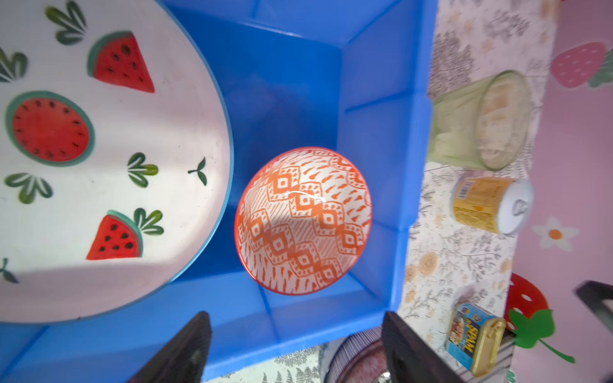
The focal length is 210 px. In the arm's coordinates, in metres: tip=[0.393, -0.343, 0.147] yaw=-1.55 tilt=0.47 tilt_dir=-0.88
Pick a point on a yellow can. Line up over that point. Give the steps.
Yellow can: pixel (490, 201)
Where the gripper would land: (254, 247)
Gap right in the picture ≈ 0.313 m
Gap up in the picture ≈ 0.014 m
Picture right, in the arm's axes = (cos(yaw), sin(yaw)) = (cos(-1.55), sin(-1.55)) = (0.021, -1.000)
Picture up, in the arm's axes = (-sin(yaw), cos(yaw)) = (1.000, 0.021)
Move = gap right × picture right + gap up × picture up = 0.313 × (0.021, -1.000) + 0.014 × (1.000, 0.021) = (0.021, -0.313) m
Target = tip + move = (0.393, -0.343) + (0.021, -0.313) = (0.414, -0.656) m
Distance to move = √(0.021² + (-0.313)²) = 0.314 m
Lined up before moving (within 0.02 m)? 0.314 ≥ 0.02, so no
